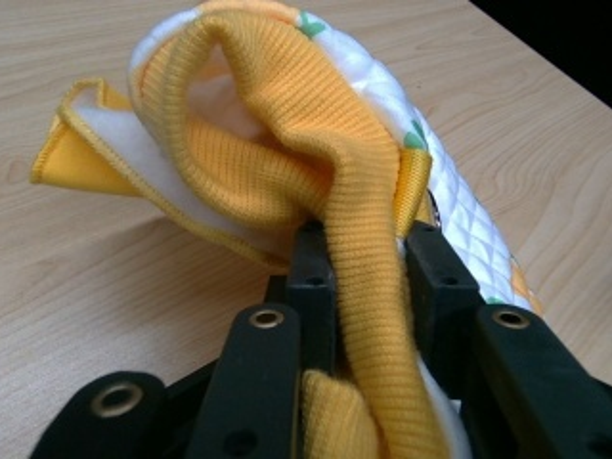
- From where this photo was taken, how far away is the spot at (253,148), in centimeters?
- Close to 9.7 centimeters.
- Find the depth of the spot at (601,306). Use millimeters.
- About 228 millimeters from the camera.
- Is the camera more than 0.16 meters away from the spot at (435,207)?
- No.
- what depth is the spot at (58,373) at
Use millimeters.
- 165 millimeters or so.
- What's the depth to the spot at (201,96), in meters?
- I'd estimate 0.098 meters.
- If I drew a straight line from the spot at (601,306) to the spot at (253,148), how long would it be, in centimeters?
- Straight line: 23.2 centimeters.
